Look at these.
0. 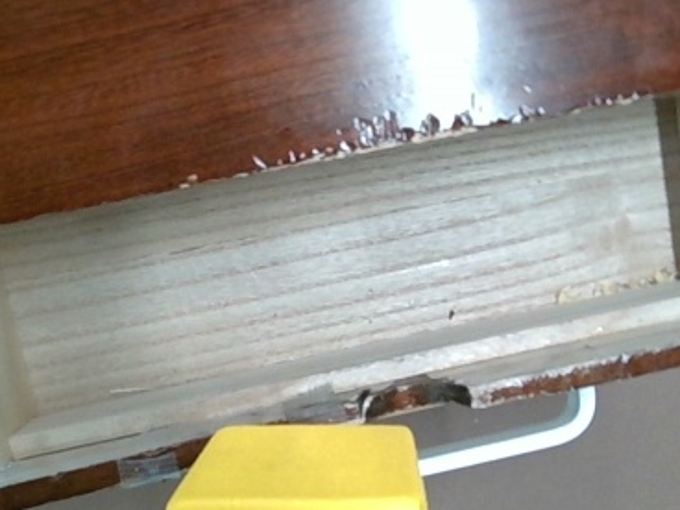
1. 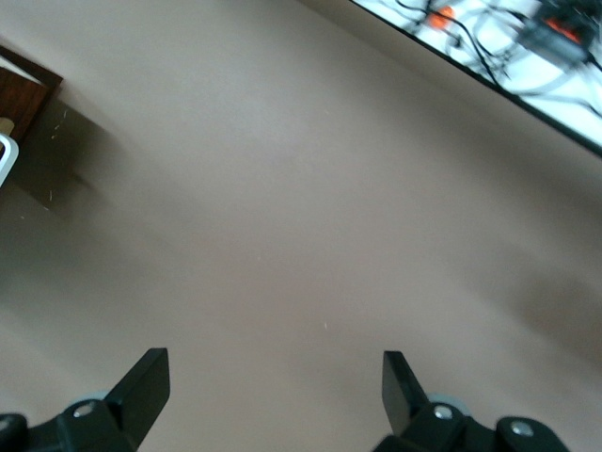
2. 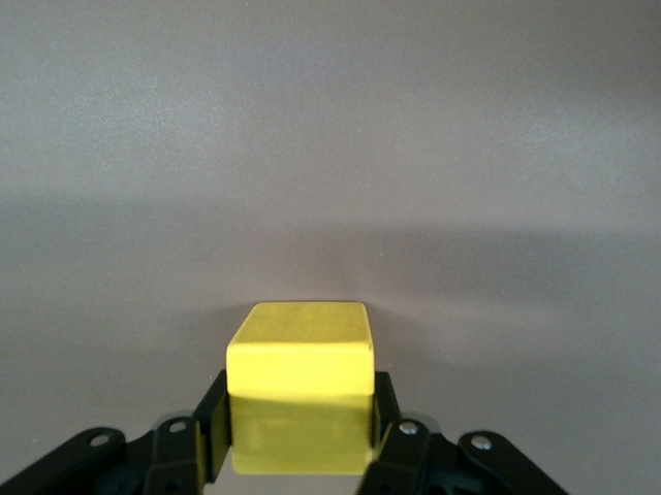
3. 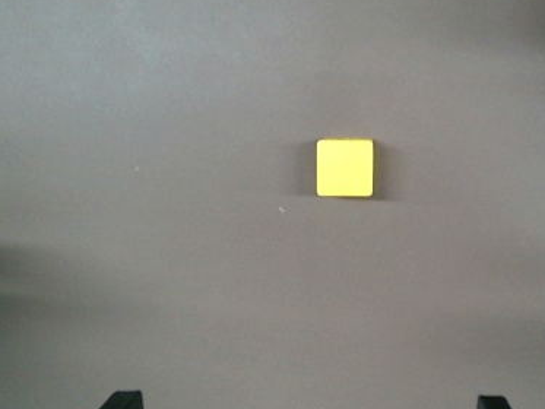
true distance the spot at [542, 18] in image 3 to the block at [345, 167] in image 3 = 22.9 centimeters
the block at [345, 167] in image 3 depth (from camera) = 49.6 centimeters
